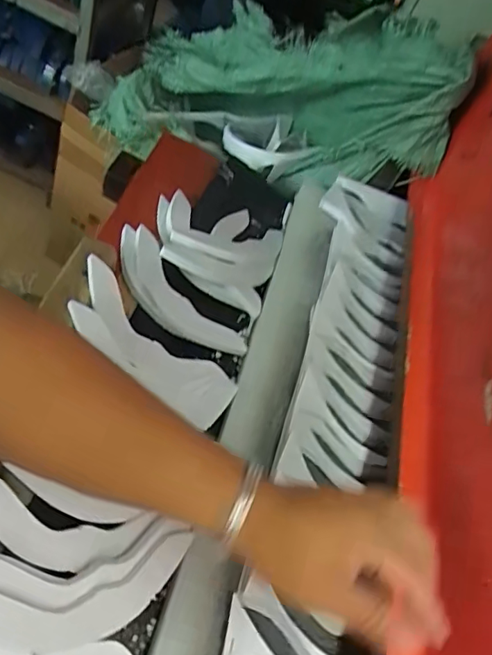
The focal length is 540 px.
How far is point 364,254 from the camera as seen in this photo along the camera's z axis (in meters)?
0.765

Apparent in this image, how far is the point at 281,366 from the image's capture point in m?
0.611

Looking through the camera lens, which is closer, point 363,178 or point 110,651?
point 110,651

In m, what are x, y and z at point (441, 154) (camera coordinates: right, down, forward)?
(0.277, -0.244, 0.780)

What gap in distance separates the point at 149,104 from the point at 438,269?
1.665 feet

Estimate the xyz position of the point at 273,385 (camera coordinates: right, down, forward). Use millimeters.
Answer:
(31, 64, 594)

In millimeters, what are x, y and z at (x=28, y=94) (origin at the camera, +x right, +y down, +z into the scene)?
(-625, -670, 1604)

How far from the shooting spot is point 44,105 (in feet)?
5.262

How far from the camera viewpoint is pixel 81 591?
401mm

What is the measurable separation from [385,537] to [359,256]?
1.659 ft

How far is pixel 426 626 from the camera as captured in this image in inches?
11.49

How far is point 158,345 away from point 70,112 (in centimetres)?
106.4

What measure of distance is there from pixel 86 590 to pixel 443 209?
0.681m

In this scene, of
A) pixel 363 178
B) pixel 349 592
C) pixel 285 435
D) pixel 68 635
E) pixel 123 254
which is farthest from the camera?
pixel 363 178

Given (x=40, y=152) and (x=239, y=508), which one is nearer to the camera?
(x=239, y=508)

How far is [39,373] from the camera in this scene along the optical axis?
1.085ft

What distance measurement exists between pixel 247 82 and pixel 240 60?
34mm

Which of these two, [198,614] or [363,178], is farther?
[363,178]

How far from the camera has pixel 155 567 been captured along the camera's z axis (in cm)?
43.3

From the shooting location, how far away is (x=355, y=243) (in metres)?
0.772

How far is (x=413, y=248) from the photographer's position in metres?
0.823

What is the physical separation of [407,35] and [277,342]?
17.75 inches

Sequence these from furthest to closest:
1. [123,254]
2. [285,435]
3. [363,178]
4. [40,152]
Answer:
[40,152] > [363,178] > [123,254] > [285,435]
